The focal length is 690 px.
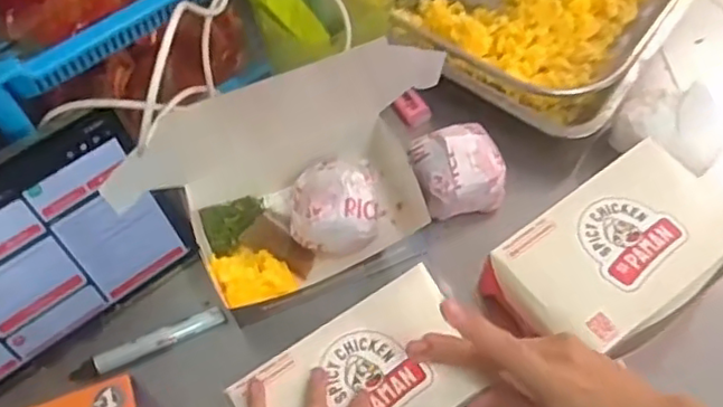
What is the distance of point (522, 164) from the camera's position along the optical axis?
64.0 centimetres

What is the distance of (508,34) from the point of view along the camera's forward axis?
68.3cm

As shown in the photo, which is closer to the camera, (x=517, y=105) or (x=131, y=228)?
(x=131, y=228)

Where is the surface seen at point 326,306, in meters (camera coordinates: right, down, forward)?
(-0.031, 0.090, 0.601)

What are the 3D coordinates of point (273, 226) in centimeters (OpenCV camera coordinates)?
(-7.7, 2.0, 60.2)

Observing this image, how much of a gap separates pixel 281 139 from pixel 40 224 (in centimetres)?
20.5

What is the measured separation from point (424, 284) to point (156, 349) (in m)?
0.224

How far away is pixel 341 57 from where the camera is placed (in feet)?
1.875

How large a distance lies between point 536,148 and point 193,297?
0.337 meters

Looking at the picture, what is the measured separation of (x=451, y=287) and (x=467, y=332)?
20.0 centimetres

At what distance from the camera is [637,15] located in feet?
2.254

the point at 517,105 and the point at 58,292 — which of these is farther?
the point at 517,105

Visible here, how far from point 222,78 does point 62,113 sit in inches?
8.34

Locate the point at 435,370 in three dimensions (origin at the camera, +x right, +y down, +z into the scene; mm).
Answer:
(51, 114, 469)

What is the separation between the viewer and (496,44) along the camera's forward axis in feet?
2.236

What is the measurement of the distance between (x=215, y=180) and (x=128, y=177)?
8.8 cm

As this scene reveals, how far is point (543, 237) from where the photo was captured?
0.525 meters

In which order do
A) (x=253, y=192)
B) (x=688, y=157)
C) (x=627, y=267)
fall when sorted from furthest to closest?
(x=253, y=192) > (x=688, y=157) > (x=627, y=267)

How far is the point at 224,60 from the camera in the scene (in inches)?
27.06

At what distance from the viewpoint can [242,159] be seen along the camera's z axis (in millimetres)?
601

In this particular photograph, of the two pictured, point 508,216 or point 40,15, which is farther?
point 508,216

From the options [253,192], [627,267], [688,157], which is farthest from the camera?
[253,192]

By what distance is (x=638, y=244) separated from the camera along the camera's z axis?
51.1 centimetres
